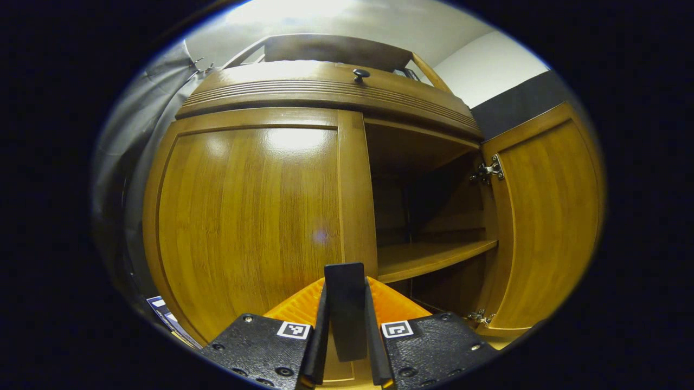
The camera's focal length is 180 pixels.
The point at x=318, y=315 and the small knob at x=359, y=73: which one is nearer to the camera? Answer in a sentence.
It looks like the point at x=318, y=315 is nearer.

Compare the depth of the bare shelf at x=434, y=254 and the point at x=364, y=79. Which is farther? Answer in a sentence.
The bare shelf at x=434, y=254 lies farther out.

Who's farther from the camera here, the point at x=350, y=121 or the point at x=412, y=83? Answer in a sentence.
My answer is the point at x=412, y=83.

Find the depth of the point at x=308, y=319. Answer in a sentence.
It's 2.9 in away.

the depth at the point at x=236, y=212? Tell me briefly.
Maybe 5.0 in.

What depth would a depth sensor at the camera report for the point at x=480, y=174? Tell me briefly.
Close to 10.3 in.

